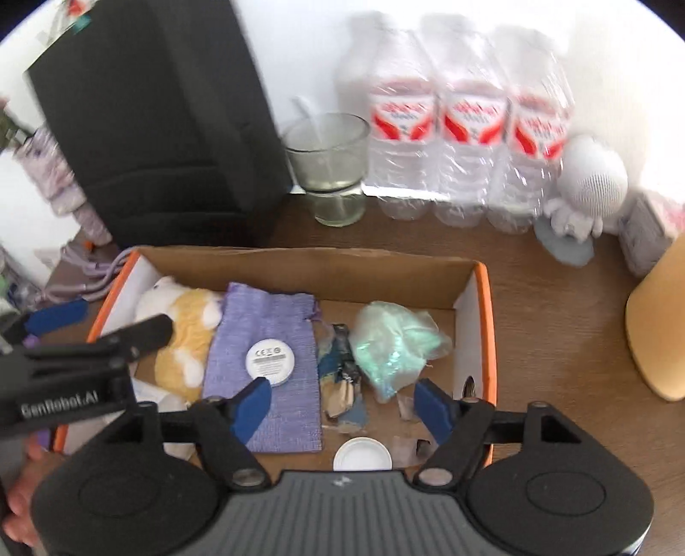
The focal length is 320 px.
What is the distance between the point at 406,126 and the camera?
23.5cm

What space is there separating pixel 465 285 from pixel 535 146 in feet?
0.47

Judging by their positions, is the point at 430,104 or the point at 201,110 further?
the point at 430,104

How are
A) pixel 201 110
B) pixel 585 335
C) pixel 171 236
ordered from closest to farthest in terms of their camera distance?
pixel 201 110, pixel 585 335, pixel 171 236

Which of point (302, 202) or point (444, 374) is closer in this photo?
point (444, 374)

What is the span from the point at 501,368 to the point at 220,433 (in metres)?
0.24

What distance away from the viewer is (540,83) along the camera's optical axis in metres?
0.18

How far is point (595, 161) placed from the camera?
0.20 metres

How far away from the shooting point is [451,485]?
0.173 ft

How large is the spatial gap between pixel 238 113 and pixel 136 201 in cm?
16.5

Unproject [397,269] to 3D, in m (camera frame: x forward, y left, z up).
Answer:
(0.238, -0.041, 0.029)

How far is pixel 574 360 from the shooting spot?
23.3cm

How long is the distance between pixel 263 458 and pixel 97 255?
432 millimetres

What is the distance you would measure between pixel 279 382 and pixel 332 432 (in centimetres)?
5.8

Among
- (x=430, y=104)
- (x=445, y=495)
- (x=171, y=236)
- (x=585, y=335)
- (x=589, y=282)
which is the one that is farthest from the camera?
(x=171, y=236)

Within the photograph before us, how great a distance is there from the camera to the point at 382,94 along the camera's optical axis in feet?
0.73

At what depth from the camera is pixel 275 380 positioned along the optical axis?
0.24 m

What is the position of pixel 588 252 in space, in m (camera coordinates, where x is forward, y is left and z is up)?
(0.283, -0.282, 0.063)

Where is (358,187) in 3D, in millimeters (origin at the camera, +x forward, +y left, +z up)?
(308, -15, 122)

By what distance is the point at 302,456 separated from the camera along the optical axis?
226 mm

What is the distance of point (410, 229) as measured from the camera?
333mm

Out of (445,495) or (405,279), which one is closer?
(445,495)

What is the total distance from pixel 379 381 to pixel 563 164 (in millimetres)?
261
